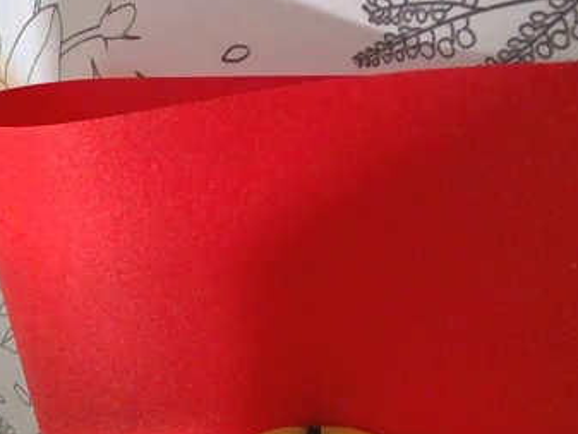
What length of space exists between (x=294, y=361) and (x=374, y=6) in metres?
0.04

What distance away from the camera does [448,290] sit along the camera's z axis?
0.07 meters

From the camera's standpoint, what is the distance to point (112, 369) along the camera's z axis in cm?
9.9

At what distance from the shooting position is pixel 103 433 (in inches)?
4.14

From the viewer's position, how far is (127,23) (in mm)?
92

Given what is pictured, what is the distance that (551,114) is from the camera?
6.3 cm

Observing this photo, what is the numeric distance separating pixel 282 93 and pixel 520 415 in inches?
1.78

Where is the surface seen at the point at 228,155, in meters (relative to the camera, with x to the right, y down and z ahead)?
(-0.007, -0.007, 0.079)

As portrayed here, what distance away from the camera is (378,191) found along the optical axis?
7.4 centimetres

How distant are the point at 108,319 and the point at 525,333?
0.06 metres

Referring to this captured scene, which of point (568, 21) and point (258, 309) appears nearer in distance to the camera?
point (568, 21)

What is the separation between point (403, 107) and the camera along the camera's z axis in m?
0.07

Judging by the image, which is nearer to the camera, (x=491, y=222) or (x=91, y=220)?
(x=491, y=222)

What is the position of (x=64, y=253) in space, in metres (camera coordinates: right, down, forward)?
(-0.032, 0.005, 0.097)

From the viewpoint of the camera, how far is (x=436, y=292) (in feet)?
0.24

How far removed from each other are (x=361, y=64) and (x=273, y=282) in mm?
28

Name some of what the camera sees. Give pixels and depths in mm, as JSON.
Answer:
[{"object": "sheet", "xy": [388, 241], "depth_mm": 75}]
